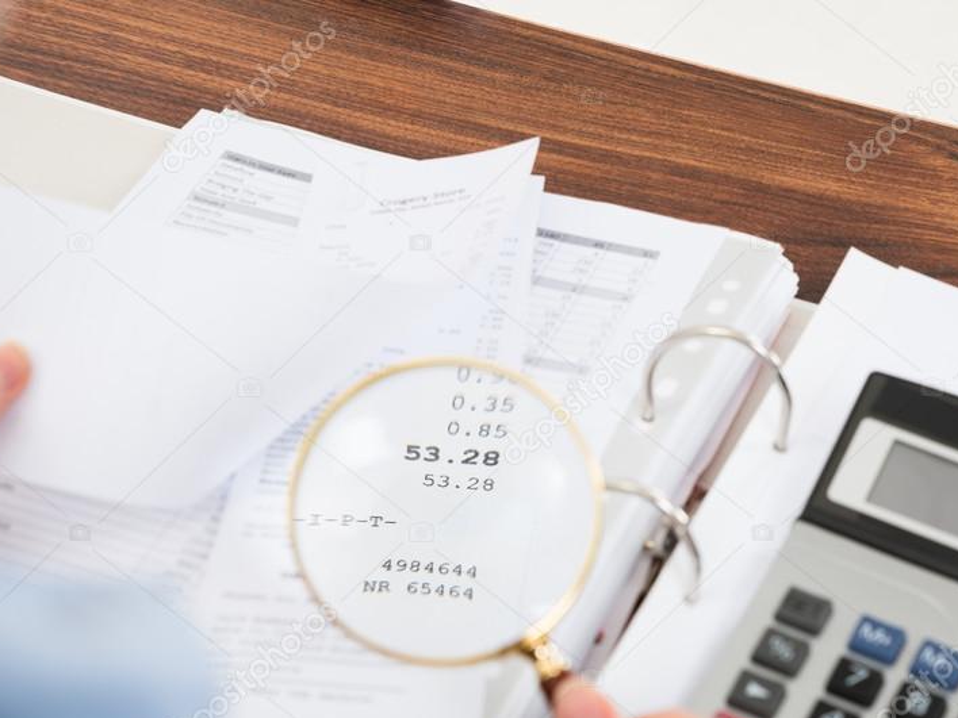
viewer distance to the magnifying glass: 586 millimetres
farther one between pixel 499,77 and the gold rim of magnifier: Pixel 499,77
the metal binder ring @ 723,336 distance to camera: 606 millimetres
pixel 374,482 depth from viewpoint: 589 millimetres
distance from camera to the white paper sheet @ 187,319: 638 millimetres
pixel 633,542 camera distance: 607 millimetres
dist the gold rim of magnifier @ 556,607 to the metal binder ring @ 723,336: 98 millimetres
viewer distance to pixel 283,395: 632 millimetres
